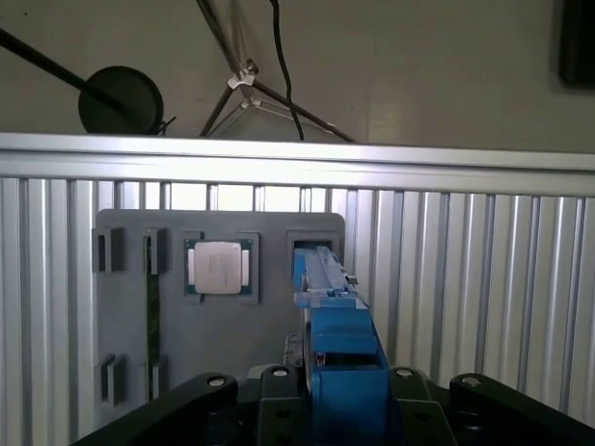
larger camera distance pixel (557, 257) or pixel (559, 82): pixel (559, 82)
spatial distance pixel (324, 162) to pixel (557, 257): 224 mm
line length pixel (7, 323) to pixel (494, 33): 1347 mm
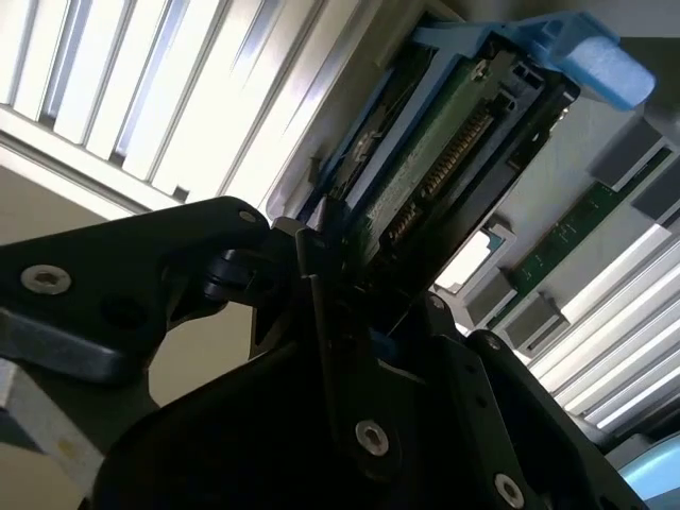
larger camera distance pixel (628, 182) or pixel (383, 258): pixel (628, 182)
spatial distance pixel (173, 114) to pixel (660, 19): 251 mm
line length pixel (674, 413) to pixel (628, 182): 231 mm
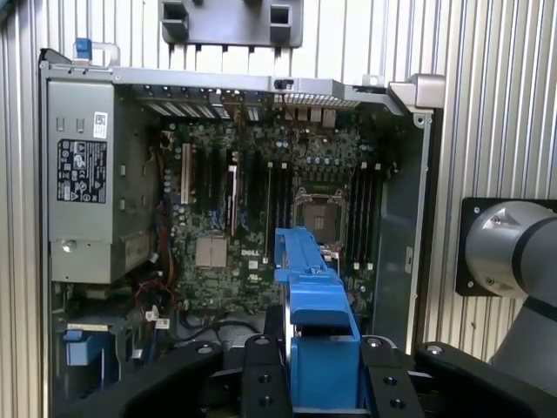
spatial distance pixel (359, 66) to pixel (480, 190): 272 mm
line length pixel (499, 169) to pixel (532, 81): 143 mm
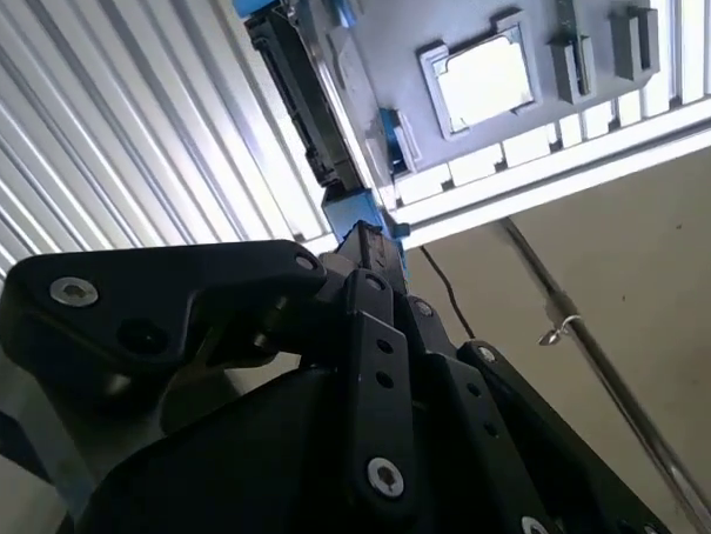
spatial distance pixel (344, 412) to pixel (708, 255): 1494 mm
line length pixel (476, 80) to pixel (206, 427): 277 mm
